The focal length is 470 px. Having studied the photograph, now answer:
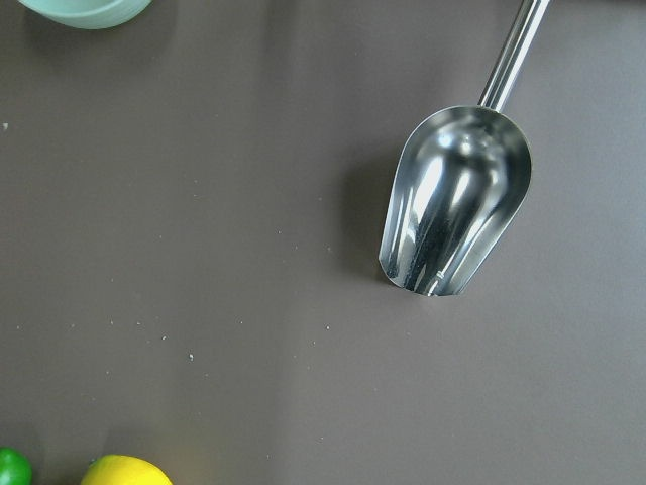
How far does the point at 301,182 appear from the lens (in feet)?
1.272

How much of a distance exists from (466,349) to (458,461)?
87 millimetres

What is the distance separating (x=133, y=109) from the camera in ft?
1.303

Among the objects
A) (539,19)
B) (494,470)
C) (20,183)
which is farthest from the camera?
(20,183)

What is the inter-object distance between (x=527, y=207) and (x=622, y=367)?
14.6 cm

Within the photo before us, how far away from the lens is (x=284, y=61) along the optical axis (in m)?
0.397

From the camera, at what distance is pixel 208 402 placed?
1.231 ft

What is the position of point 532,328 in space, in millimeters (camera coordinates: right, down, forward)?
(166, 70, 372)

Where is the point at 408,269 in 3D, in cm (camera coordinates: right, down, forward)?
(6.6, 2.3, 36.9)

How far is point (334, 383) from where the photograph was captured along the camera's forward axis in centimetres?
37.4

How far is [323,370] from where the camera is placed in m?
0.375

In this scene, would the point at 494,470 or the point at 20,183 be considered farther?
the point at 20,183

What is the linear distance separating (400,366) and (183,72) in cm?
30.5

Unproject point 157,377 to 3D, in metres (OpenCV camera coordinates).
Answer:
(-0.135, 0.111, 0.378)

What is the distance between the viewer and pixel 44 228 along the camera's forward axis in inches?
15.40

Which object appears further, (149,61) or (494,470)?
(149,61)

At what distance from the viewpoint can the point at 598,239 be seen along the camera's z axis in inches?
14.80

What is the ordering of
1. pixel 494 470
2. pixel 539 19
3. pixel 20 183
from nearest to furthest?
pixel 539 19
pixel 494 470
pixel 20 183

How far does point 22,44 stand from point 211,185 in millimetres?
211

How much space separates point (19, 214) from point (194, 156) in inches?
6.13

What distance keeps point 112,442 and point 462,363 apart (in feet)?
0.945

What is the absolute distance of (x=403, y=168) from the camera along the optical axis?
35.2 centimetres
